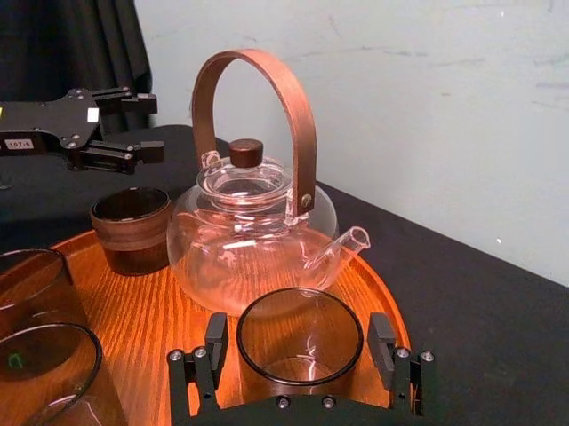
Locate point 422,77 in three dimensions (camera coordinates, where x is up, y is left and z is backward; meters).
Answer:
(0.146, -0.141, -0.360)

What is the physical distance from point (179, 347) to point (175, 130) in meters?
0.631

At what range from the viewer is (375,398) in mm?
214

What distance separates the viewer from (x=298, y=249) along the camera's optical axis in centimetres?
25.2

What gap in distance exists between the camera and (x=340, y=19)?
41.5cm

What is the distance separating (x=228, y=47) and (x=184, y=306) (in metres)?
0.493

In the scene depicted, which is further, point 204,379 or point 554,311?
point 554,311

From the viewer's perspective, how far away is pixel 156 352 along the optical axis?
248 mm

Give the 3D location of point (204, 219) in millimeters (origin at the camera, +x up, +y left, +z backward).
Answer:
(-1, 62, -266)

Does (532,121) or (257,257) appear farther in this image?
(532,121)

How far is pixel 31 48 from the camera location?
31.22 inches

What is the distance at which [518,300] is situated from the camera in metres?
0.292

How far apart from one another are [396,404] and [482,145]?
0.286 m

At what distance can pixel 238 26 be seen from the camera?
1.863 ft

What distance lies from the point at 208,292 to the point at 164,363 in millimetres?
57

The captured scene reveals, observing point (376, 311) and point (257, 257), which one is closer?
point (257, 257)

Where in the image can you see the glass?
(298, 354)

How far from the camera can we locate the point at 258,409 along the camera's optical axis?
0.391 ft
